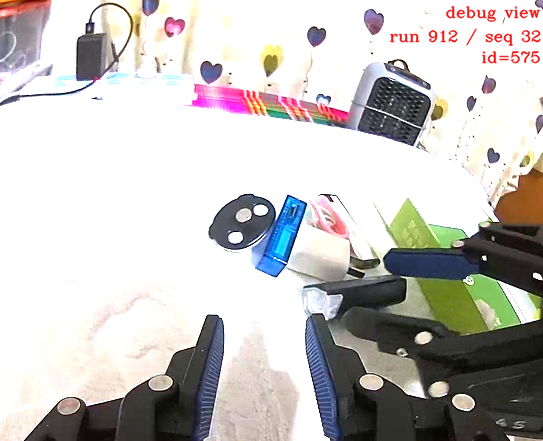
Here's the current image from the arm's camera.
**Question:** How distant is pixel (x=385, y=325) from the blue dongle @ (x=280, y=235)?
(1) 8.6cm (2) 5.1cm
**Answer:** 1

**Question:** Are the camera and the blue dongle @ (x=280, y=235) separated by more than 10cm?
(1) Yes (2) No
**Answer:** 1

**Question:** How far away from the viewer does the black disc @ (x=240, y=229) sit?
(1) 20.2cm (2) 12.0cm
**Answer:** 1

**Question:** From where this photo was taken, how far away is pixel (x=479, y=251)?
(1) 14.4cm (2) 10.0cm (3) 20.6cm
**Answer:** 1

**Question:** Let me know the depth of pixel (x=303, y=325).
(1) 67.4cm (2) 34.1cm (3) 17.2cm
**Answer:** 3

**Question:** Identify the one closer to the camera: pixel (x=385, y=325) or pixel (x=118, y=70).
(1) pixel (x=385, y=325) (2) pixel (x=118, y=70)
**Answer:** 1

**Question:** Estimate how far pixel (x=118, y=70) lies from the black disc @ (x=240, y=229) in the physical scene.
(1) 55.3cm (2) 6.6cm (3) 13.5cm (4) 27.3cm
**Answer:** 1

